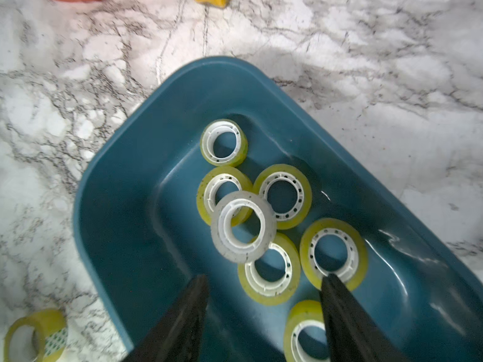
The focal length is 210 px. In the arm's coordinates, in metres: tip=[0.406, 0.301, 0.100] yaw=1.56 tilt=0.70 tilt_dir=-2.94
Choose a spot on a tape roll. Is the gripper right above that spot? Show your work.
Tape roll: pixel (36, 335)
Spot straight below the gripper: (282, 260)
Gap right in the image: about -0.225 m
Gap up in the image: about -0.069 m
Image right, in the arm's axes = (cos(yaw), sin(yaw)) = (cos(1.56), sin(1.56)) = (0.011, 1.000)
Image up, in the arm's axes = (-sin(yaw), cos(yaw)) = (-1.000, 0.011)
Move = gap right * image right + gap up * image up = -0.225 * (0.011, 1.000) + (-0.069) * (-1.000, 0.011) = (0.067, -0.226) m
New position = tip + move = (0.406, 0.301) + (0.067, -0.226) = (0.473, 0.075) m
Length of the move = sqrt(0.067^2 + (-0.226)^2) = 0.236 m
Lined up (within 0.02 m)? 0.236 >= 0.02, so no
